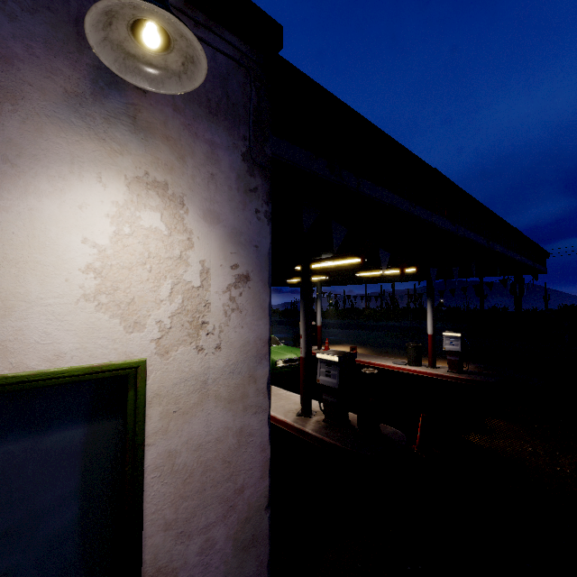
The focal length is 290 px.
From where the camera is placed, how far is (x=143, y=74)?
1373mm

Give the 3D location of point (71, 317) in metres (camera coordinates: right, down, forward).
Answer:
(-1.06, 0.14, 1.41)

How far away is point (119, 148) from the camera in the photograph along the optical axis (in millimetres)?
1579

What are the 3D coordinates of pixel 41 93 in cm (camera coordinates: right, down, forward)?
(-117, -93, 137)

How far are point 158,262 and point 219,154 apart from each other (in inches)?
34.4

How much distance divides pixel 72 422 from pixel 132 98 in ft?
5.79

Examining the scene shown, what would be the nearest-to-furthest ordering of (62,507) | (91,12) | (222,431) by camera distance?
1. (91,12)
2. (62,507)
3. (222,431)

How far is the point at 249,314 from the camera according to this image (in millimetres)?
2090

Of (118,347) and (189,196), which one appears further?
(189,196)

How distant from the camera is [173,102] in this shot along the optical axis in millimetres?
1786

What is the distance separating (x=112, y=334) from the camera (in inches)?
59.9

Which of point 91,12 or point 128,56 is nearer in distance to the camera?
point 91,12

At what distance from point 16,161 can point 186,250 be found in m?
0.84

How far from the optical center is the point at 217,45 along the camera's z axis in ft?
6.58

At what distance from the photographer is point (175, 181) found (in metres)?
1.77

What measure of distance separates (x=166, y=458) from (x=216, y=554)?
0.79 m

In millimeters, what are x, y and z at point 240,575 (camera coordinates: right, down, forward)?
(-328, 1952, 1961)

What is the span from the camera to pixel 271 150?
229 centimetres

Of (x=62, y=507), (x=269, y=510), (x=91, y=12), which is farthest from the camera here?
(x=269, y=510)

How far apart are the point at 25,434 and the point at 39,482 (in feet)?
0.80

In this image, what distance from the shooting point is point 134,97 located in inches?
64.6

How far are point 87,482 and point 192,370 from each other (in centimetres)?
72

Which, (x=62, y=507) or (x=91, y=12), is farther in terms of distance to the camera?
(x=62, y=507)
